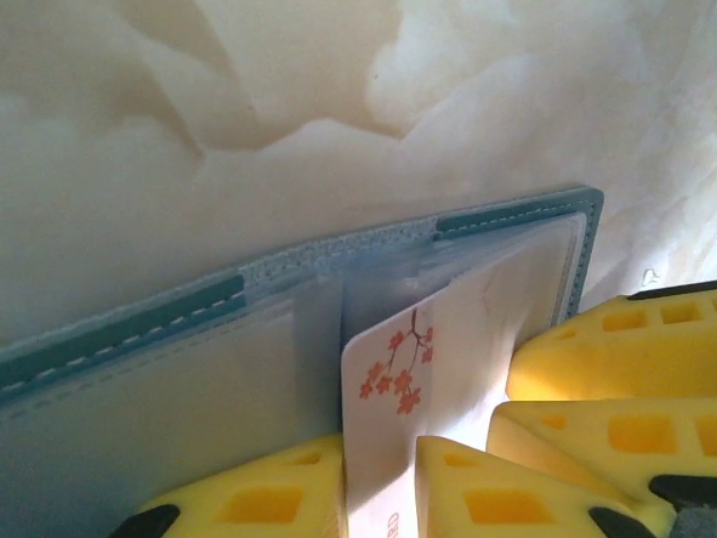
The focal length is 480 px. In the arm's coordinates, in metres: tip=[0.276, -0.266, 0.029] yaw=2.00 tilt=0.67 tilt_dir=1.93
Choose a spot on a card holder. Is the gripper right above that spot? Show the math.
Card holder: at (132, 333)
Where the gripper would land: (384, 457)
Offset right in the picture ~ -0.034 m
Offset up in the picture ~ 0.036 m
Picture right, in the arm's axes = (cos(yaw), sin(yaw)) = (cos(2.00), sin(2.00)) = (-0.416, 0.909)
Picture up, in the arm's axes = (-sin(yaw), cos(yaw)) = (-0.909, -0.416)
Move = offset right * picture right + offset up * picture up = -0.034 * (-0.416, 0.909) + 0.036 * (-0.909, -0.416) = (-0.019, -0.046) m
New position = tip + move = (0.276, -0.266) + (-0.019, -0.046) = (0.257, -0.312) m
Length of the move = sqrt((-0.019)**2 + (-0.046)**2) = 0.050 m
Lined up (within 0.02 m)? 0.050 >= 0.02, so no
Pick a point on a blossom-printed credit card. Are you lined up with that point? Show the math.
Blossom-printed credit card: at (402, 364)
Where the gripper would land: (384, 457)
Offset right in the picture ~ 0.003 m
Offset up in the picture ~ 0.022 m
Picture right, in the arm's axes = (cos(yaw), sin(yaw)) = (cos(2.00), sin(2.00)) = (-0.416, 0.909)
Picture up, in the arm's axes = (-sin(yaw), cos(yaw)) = (-0.909, -0.416)
Move = offset right * picture right + offset up * picture up = 0.003 * (-0.416, 0.909) + 0.022 * (-0.909, -0.416) = (-0.021, -0.006) m
New position = tip + move = (0.276, -0.266) + (-0.021, -0.006) = (0.255, -0.272) m
Length of the move = sqrt((-0.021)**2 + (-0.006)**2) = 0.022 m
Lined up (within 0.02 m)? 0.022 >= 0.02, so no
